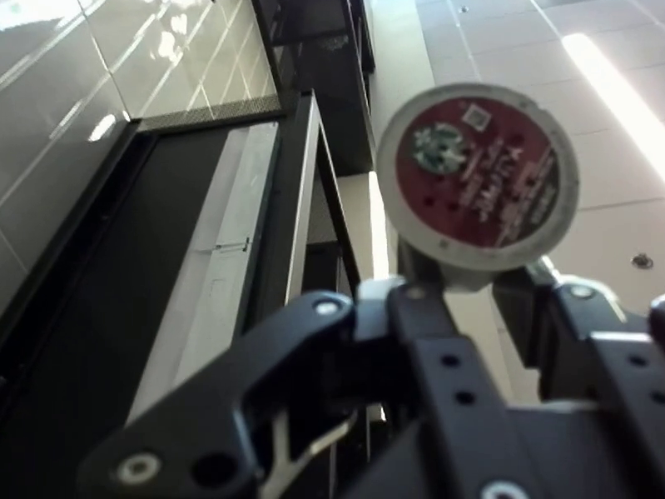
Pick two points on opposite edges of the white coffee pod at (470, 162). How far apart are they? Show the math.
True size ≈ 4.5 cm
Opposite edges: (434, 88), (521, 265)
Apparent size = √((521 - 434)² + (265 - 88)²) = 197 px
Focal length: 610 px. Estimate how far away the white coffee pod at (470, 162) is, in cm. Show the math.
Distance from the camera = focal length × true size / apparent size = 610 × 4.5 / 197 = 13.9 cm
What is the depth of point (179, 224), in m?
0.78
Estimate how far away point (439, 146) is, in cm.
13.8
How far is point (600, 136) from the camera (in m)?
2.50
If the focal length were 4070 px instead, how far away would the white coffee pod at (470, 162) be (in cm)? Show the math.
Distance from the camera = focal length × true size / apparent size = 4070 × 4.5 / 197 = 93.0 cm
